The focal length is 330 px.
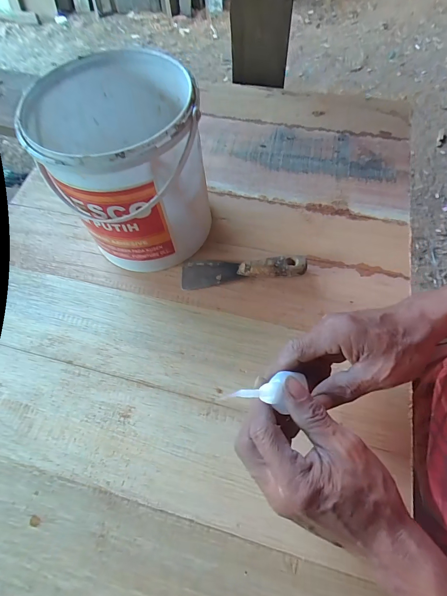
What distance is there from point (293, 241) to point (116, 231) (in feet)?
0.784

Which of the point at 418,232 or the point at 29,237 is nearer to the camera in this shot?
the point at 29,237

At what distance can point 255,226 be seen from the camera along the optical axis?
47.8cm

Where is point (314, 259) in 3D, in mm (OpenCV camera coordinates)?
(125, -52, 446)

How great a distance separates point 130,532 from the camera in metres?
0.319

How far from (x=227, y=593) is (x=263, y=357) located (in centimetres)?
22.1

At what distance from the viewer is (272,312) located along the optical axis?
1.367 feet

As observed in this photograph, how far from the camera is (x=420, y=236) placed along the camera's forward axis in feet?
4.827

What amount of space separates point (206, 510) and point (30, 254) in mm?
418

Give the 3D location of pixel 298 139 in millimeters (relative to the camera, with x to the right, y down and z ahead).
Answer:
(127, -269, 557)

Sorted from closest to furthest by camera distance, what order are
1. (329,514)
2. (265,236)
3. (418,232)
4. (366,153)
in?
(329,514)
(265,236)
(366,153)
(418,232)

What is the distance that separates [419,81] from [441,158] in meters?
0.664

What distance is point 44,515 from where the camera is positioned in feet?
1.087

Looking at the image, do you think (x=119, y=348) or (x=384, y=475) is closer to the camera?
(x=384, y=475)

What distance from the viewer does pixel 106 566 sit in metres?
0.307

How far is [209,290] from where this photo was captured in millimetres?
435

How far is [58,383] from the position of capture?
393mm

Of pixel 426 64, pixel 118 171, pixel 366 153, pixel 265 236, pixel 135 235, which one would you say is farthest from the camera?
pixel 426 64

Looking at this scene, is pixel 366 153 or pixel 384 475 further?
pixel 366 153

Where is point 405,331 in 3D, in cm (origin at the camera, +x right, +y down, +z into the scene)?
(15.1, 2.8, 27.2)

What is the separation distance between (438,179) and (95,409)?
1874mm

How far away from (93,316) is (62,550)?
248mm

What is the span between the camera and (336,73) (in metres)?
2.205
